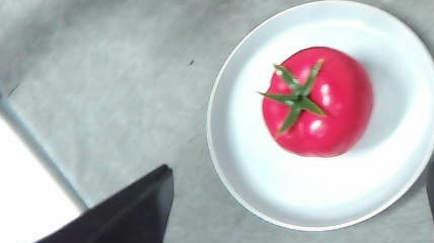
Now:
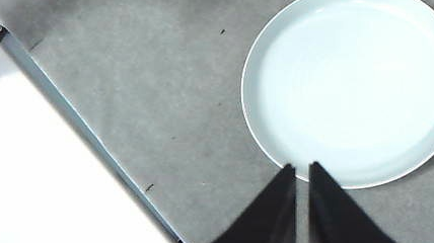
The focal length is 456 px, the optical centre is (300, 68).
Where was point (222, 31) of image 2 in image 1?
[191, 62]
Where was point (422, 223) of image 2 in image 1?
out of view
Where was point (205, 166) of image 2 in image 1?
[177, 210]
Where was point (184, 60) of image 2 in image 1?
[154, 96]
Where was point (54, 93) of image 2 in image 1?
[30, 140]
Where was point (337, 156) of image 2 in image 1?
[310, 192]
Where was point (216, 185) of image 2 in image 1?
[189, 230]
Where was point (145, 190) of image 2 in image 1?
hidden
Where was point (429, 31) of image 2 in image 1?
[401, 47]
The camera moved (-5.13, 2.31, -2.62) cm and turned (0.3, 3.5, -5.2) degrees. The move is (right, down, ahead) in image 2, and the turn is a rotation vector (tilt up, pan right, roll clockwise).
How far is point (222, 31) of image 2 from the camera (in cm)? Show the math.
In image 1: (191, 62)
Lens distortion: small
With the camera's turn undone = (191, 62) rotated by (-0.3, -3.5, 5.2) degrees = (162, 53)
Parallax in x = 162 - 222 = -60 px
Pixels from centre = 162 - 300 = -138 px
Depth = (focal length * move right - pixels from centre * move ahead) / parallax = (456 * (-5.13) - (-138) * (-2.62)) / (-60) = (-2339.28 - 361.56) / (-60) = -2700.84 / (-60) = 45.0 cm
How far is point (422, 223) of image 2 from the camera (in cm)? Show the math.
In image 1: out of view, so can't triangulate
Depth ≈ 33.6 cm
